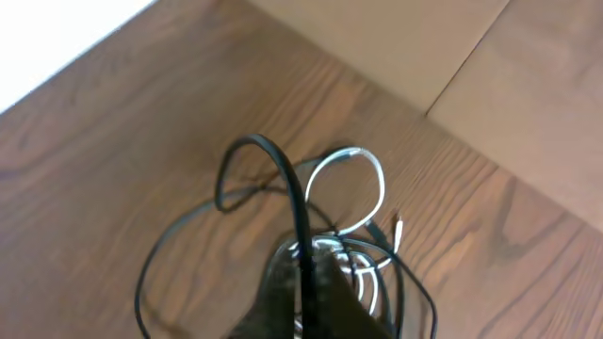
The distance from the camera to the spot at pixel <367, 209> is 343 mm.
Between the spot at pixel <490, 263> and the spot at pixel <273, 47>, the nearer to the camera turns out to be the spot at pixel <490, 263>.
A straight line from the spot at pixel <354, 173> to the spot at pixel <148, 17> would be 379 mm long.
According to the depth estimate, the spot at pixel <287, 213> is 341 mm from the camera.
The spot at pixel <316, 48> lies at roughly 427 mm from the camera.
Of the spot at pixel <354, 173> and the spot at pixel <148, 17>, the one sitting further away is the spot at pixel <148, 17>.
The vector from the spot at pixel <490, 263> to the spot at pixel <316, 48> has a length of 340 mm.
